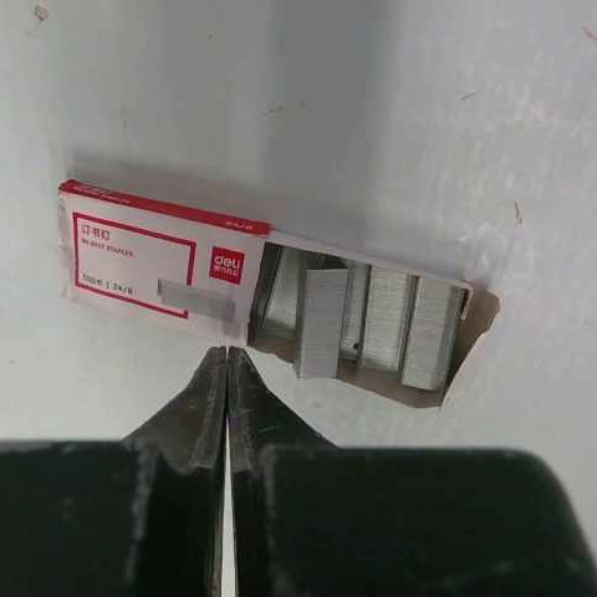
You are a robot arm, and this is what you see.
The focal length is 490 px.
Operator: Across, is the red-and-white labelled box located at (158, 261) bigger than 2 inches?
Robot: No
